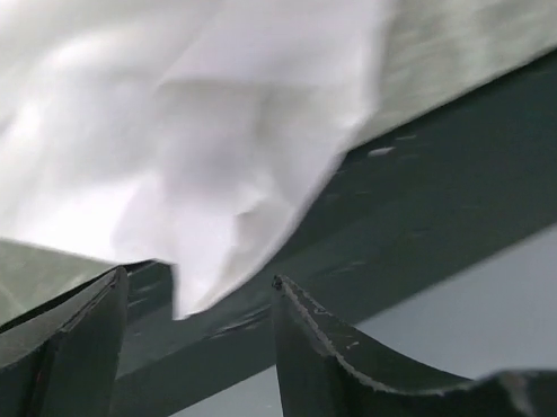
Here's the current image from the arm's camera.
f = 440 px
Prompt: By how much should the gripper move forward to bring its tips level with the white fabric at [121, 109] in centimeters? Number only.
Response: 6.5

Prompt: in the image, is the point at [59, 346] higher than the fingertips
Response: no

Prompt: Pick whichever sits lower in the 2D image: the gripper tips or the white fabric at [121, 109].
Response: the gripper tips

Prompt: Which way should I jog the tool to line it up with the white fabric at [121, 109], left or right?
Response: left

